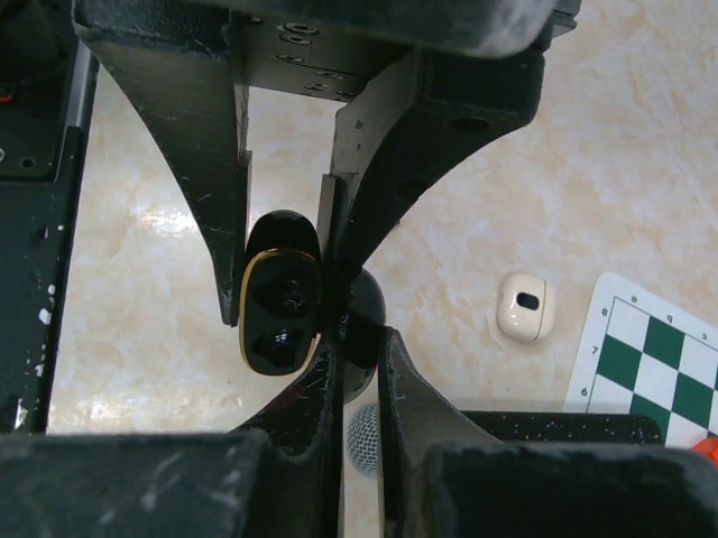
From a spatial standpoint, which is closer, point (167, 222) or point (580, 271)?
point (167, 222)

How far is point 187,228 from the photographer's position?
36.3cm

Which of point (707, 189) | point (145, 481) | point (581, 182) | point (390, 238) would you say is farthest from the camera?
point (707, 189)

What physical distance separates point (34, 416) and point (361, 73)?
0.31 metres

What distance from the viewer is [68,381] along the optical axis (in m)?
0.32

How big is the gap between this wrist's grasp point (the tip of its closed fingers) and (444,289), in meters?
0.25

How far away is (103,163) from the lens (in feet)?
1.21

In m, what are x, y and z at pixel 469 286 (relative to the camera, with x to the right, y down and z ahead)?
(0.090, 0.014, 0.393)

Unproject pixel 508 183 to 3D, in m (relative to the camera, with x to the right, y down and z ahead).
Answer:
(0.136, -0.077, 0.434)

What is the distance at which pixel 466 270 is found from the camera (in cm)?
39.7

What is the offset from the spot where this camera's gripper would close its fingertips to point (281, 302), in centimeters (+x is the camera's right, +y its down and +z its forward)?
(-2.4, -1.2, -1.1)

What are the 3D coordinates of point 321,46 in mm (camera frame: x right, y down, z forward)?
(-7, -45, 98)

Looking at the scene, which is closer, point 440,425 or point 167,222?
point 440,425

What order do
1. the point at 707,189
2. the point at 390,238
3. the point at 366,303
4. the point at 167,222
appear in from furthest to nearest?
the point at 707,189 > the point at 390,238 > the point at 167,222 > the point at 366,303

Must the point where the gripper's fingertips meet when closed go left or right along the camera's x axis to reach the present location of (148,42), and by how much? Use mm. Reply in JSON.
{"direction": "left", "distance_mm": 32}

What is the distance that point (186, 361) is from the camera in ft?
1.09

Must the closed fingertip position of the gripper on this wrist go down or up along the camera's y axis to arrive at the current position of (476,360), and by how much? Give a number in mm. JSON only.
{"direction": "down", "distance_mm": 50}

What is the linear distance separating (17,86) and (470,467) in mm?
442

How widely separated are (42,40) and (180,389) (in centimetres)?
26.2

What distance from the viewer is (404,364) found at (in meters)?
0.11

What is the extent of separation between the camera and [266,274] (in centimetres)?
13.3

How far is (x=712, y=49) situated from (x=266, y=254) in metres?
0.67

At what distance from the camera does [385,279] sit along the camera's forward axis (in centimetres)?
38.0

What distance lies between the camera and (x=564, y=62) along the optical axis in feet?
1.64

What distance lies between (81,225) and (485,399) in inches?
12.61

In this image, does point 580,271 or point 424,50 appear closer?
point 424,50

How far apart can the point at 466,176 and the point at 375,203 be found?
32.6 cm
